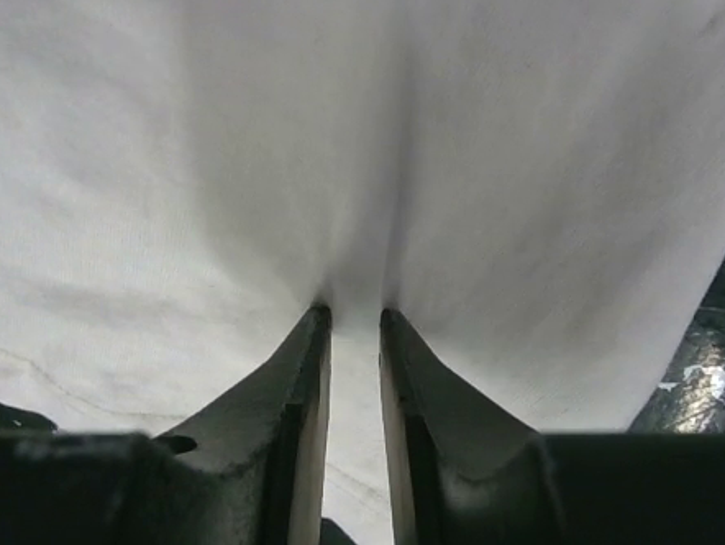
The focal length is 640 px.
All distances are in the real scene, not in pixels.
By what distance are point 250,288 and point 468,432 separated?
0.081 m

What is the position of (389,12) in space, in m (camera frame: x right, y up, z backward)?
(0.005, 0.045, -0.110)

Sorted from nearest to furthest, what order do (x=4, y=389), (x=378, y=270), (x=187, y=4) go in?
(x=187, y=4), (x=378, y=270), (x=4, y=389)

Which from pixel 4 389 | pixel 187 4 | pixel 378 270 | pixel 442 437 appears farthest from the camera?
pixel 4 389

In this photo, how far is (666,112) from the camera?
0.112m

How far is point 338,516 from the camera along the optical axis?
19.7 cm

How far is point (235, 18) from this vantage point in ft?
0.380

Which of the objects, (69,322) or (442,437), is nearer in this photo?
(442,437)

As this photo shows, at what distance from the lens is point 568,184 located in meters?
0.123

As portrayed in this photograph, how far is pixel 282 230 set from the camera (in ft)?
0.461

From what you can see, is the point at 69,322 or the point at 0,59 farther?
the point at 69,322

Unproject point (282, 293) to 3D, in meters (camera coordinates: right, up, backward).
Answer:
(-0.018, -0.005, -0.149)

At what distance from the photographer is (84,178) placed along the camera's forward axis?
13.5cm

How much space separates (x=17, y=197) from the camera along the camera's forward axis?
13.8 centimetres

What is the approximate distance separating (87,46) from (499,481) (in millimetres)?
115

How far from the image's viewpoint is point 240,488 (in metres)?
0.047

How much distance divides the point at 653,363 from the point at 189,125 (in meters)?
0.116

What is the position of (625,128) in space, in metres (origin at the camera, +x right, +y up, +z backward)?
(0.048, 0.026, -0.115)

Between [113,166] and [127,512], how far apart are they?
0.114 m

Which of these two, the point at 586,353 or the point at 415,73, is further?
the point at 586,353

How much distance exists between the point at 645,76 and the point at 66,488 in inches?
4.31

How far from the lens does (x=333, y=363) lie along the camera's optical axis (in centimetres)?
15.8

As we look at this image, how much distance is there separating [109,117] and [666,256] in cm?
11.6
